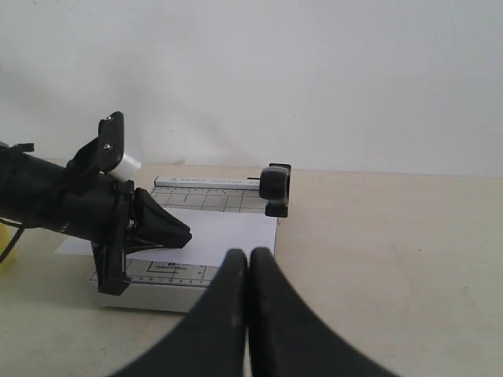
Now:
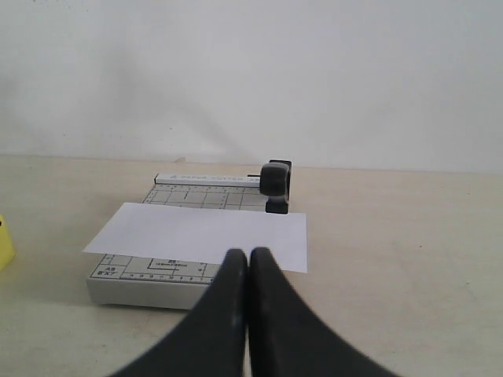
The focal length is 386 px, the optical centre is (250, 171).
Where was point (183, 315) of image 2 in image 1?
[181, 317]
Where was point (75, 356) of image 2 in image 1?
[75, 359]
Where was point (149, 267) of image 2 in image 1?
[149, 270]
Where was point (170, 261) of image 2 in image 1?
[169, 264]
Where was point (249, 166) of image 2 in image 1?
[248, 169]
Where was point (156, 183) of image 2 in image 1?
[156, 185]
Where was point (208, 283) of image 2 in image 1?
[207, 286]
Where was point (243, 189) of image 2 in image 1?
[242, 192]
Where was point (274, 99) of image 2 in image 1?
[274, 102]
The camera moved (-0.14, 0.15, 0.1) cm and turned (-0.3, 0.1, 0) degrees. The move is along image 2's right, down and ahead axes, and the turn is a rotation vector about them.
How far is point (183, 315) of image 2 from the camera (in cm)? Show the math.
Match in image 1: (181, 317)
Lens distortion: small
Corrected for the turn = (181, 317) rotated by (0.3, -0.1, 0) degrees = (180, 315)
Disparity in x = 180 − 183 = -3 px, too small to triangulate
Depth by eye ≈ 39.3 cm
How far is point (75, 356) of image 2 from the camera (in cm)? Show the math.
Match in image 1: (75, 359)
Lens distortion: small
Corrected for the turn = (75, 359) rotated by (0.3, -0.1, 0) degrees = (75, 357)
Disparity in y = 357 − 356 = 1 px, too small to triangulate
Depth by eye ≈ 35.3 cm
